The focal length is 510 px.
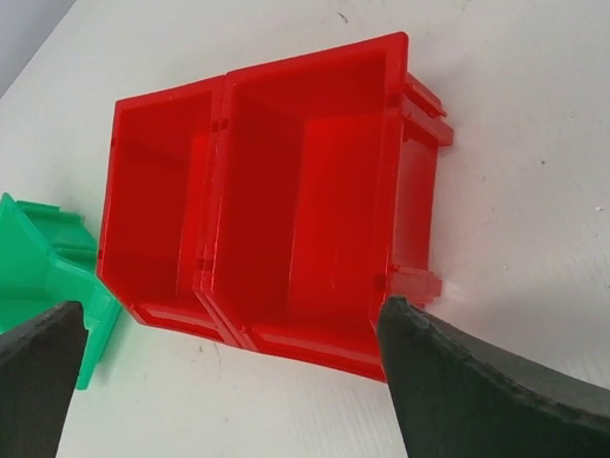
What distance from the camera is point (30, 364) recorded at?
0.331 feet

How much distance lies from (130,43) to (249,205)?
310 millimetres

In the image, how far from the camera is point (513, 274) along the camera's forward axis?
0.951 ft

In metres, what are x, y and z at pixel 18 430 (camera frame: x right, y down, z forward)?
(-0.058, 0.041, 0.095)

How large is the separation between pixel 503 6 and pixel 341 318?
208mm

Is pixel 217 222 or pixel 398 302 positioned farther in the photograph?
pixel 217 222

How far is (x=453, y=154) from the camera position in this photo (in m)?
0.32

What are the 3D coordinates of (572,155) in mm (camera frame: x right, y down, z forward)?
(136, -37, 282)

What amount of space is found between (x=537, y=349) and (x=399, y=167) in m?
0.12

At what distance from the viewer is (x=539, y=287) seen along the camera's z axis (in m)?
0.28

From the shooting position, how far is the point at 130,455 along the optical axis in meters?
0.45

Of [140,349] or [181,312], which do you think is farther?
[140,349]

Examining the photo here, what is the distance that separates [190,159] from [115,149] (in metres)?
0.07

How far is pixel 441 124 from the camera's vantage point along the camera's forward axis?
30.0 cm

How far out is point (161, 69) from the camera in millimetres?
493

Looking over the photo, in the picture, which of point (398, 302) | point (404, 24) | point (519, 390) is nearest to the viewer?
point (519, 390)

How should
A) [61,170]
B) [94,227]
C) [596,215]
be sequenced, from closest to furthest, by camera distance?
[596,215]
[94,227]
[61,170]

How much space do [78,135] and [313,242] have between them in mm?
362

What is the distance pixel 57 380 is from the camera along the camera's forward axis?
118 mm

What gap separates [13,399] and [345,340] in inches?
8.32

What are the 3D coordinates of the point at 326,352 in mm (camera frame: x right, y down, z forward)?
(11, 72, 297)

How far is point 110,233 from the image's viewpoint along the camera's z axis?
37.8 cm

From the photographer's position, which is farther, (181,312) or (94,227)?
(94,227)
